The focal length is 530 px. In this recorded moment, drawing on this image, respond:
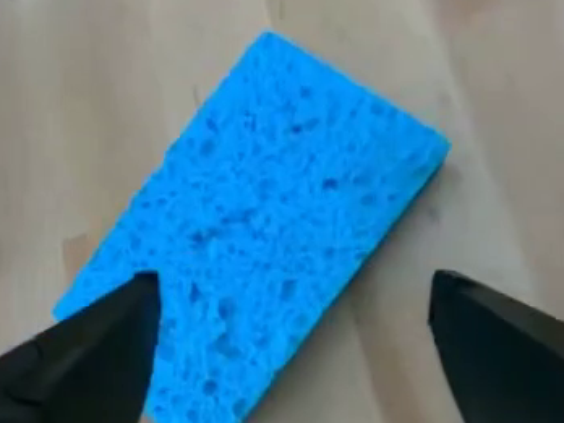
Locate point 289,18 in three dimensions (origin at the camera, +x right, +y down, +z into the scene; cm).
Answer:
(0.2, -6.2, 16.8)

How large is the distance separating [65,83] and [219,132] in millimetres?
77

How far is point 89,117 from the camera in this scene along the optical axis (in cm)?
17.8

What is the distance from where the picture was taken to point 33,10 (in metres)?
0.195

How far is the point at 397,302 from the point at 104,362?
0.287 feet

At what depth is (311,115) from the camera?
0.139 metres

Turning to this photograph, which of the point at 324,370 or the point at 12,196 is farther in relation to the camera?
the point at 12,196

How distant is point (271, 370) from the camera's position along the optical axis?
0.128m

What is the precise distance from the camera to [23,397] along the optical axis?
0.188ft

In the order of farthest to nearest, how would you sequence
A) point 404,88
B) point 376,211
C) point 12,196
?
point 12,196, point 404,88, point 376,211

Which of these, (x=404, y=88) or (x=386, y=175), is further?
(x=404, y=88)

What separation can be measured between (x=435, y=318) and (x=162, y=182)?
78 mm

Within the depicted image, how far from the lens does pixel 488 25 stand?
5.99 inches

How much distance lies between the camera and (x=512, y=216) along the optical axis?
0.140 metres

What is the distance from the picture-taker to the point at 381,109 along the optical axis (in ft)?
0.447

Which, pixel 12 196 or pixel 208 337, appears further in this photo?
pixel 12 196

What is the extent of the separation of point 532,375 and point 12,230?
0.534 feet

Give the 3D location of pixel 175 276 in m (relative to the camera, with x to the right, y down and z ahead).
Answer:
(-0.028, 0.017, 0.136)

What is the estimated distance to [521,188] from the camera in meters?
0.141

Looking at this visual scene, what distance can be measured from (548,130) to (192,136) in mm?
95

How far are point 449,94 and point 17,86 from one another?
0.497 feet

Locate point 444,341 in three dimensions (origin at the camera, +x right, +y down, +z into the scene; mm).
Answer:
(31, 25, 102)

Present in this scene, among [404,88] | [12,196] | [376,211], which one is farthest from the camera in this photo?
[12,196]
